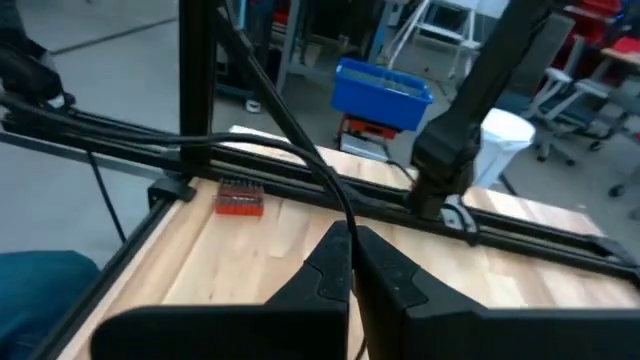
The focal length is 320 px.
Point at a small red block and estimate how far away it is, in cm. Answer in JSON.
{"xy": [238, 198], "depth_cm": 44.5}
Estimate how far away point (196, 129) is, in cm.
43.9
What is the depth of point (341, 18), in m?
2.903
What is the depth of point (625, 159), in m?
3.518
